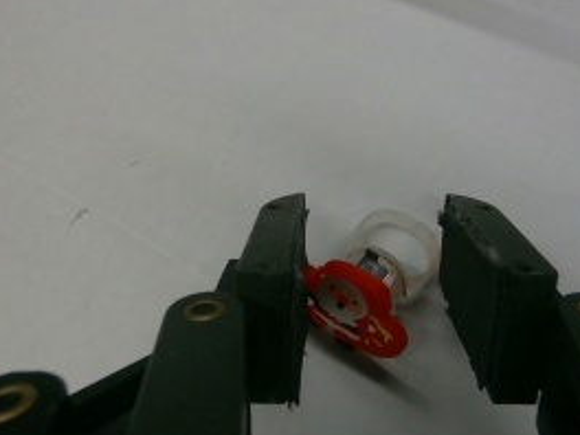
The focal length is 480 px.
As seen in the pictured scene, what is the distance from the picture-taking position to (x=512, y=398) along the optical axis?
68mm

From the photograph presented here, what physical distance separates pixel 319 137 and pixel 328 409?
0.069m

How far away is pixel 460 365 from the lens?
0.329 feet

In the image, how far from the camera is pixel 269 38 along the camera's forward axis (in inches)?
5.80

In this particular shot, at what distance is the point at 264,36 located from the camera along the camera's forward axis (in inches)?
5.84

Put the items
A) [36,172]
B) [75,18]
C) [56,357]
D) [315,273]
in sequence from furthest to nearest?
[75,18]
[36,172]
[56,357]
[315,273]

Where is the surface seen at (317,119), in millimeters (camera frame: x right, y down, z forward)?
(8, -27, 132)

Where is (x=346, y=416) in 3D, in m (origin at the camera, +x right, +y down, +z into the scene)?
(0.012, 0.041, 0.099)

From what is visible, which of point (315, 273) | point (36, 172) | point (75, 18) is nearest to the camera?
point (315, 273)

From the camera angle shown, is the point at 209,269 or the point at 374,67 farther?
the point at 374,67

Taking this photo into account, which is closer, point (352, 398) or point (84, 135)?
point (352, 398)

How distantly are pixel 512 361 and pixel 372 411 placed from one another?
0.140ft

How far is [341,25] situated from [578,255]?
0.313 feet

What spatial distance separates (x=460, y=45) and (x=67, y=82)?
0.390ft

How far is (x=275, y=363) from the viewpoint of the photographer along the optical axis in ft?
0.230

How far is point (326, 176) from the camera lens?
4.89 inches

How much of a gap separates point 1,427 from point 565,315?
0.067 metres

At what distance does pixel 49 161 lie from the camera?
0.137m

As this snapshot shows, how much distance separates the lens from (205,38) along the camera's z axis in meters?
0.151

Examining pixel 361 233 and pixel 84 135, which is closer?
pixel 361 233

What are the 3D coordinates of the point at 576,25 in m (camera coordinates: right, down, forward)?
(0.088, -0.059, 0.137)

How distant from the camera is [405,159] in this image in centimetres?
12.4
